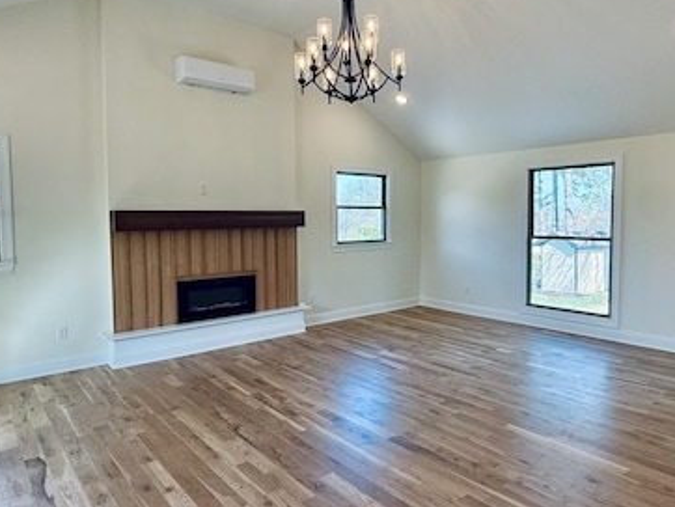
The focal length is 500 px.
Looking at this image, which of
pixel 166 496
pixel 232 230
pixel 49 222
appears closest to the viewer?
pixel 166 496

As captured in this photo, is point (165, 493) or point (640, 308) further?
point (640, 308)

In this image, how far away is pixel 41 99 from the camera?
14.8ft

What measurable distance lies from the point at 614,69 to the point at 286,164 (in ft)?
11.5

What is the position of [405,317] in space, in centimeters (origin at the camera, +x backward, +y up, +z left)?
(-685, -87, -94)

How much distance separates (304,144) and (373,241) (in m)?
1.71

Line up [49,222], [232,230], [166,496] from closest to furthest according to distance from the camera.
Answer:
[166,496], [49,222], [232,230]

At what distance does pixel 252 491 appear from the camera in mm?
2655

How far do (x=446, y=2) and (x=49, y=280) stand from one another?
4.36 metres

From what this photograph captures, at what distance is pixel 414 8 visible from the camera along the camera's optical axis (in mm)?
4661

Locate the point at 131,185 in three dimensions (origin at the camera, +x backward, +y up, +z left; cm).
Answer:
(-487, 65, 194)

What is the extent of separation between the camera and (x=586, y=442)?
3069mm

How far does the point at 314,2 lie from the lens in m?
4.76

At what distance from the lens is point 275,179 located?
5826mm

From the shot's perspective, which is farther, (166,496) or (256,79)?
(256,79)

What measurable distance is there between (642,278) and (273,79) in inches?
181

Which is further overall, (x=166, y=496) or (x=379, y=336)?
(x=379, y=336)

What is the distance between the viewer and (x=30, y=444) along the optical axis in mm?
3258

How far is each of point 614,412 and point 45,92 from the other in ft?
17.3

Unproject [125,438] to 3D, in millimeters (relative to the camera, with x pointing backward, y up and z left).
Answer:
(-3306, -1173, 1336)

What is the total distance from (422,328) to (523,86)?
118 inches

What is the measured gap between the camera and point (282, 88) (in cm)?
579

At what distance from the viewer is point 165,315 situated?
513 centimetres
